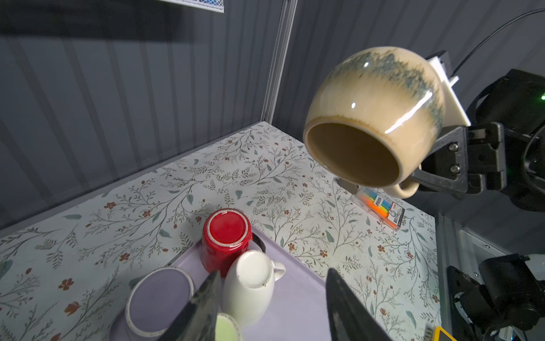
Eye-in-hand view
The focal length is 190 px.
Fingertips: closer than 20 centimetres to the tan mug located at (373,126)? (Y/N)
Y
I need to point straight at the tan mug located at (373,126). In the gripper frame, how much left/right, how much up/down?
right by 6.8 centimetres, then up by 5.6 centimetres
